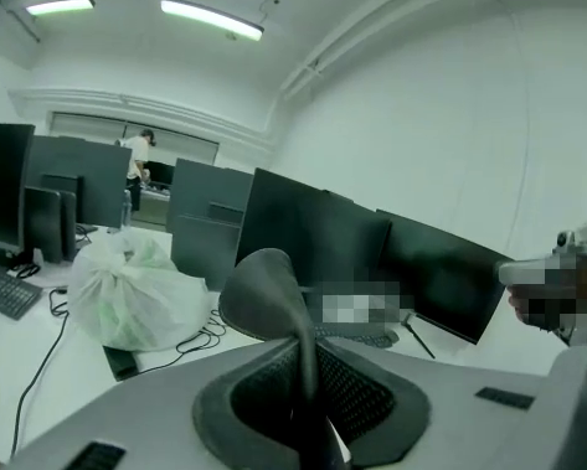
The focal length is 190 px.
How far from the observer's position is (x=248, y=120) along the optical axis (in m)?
2.820

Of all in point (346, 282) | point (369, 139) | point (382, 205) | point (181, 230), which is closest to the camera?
point (181, 230)

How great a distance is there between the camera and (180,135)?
2.871 m

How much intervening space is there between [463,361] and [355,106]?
2.097 metres

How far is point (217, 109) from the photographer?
102.63 inches

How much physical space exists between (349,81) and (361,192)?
151.0cm

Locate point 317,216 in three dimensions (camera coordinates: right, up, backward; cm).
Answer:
(7.0, 5.7, -55.8)

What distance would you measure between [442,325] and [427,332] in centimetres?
14.8

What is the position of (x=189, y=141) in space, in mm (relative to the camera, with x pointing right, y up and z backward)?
(-1853, 1659, -2954)

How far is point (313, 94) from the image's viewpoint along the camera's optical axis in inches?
100.72

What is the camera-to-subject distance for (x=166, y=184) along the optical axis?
2.713 metres

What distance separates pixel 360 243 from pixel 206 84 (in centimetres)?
340.7

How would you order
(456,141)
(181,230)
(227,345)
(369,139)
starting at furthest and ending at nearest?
(369,139)
(456,141)
(181,230)
(227,345)

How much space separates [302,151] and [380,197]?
158.2 centimetres

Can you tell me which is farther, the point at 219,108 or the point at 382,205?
the point at 219,108

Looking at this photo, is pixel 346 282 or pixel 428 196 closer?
pixel 346 282

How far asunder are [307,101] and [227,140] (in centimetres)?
149.7

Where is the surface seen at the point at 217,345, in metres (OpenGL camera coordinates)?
(-0.196, -0.277, -0.415)

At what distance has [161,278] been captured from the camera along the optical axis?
0.369 metres

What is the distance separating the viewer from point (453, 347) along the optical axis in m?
0.571

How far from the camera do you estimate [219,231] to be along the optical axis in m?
0.576

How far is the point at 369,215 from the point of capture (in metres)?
0.651
